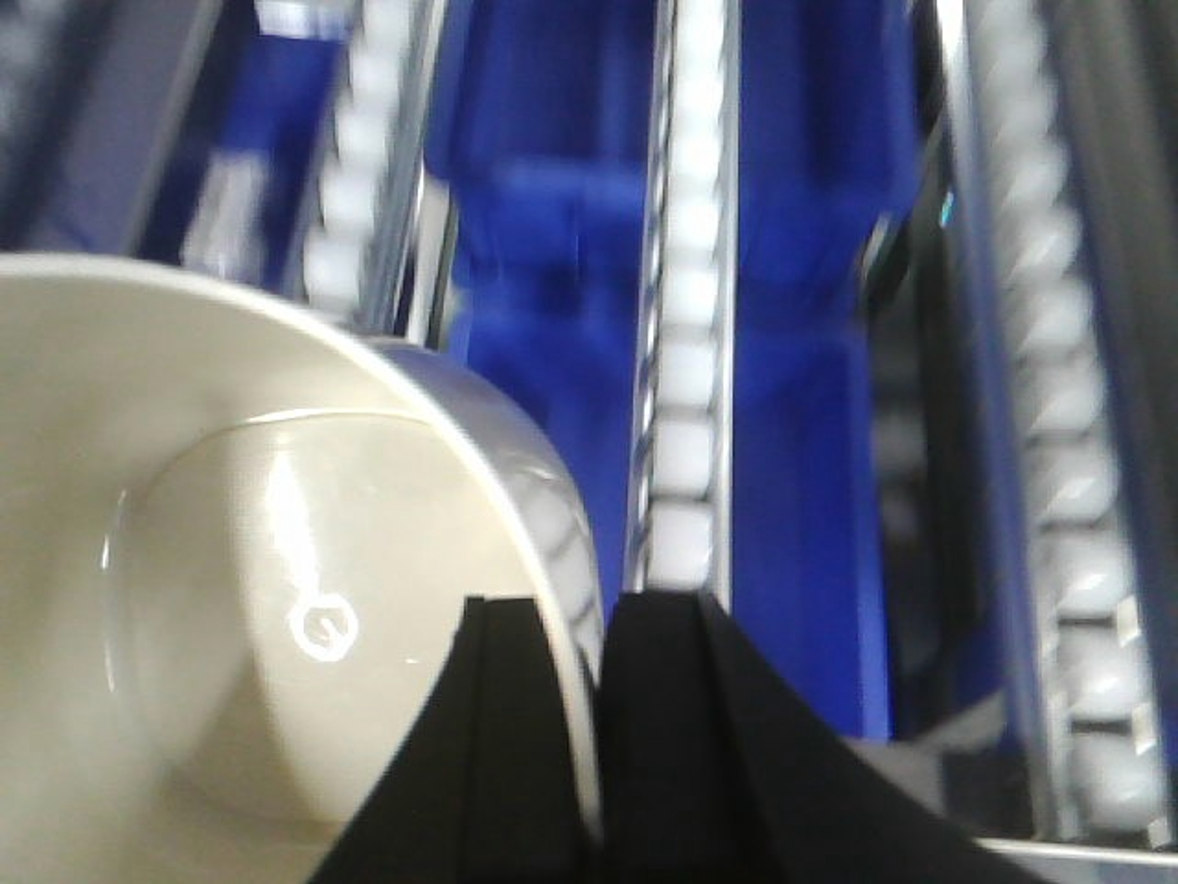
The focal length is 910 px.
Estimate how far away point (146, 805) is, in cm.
16.6
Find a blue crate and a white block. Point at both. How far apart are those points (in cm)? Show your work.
Blue crate: at (542, 93), depth ≈ 88.1 cm
White block: at (681, 525), depth ≈ 33.6 cm
Offset in the image plane ≈ 35.7 cm
Depth offset = 88.1 − 33.6 = 54.5 cm
Straight-line distance = √(offset in the image plane² + depth offset²) = √(35.7² + 54.5²) = 65.2 cm
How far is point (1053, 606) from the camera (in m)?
0.331
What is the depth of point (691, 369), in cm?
36.5
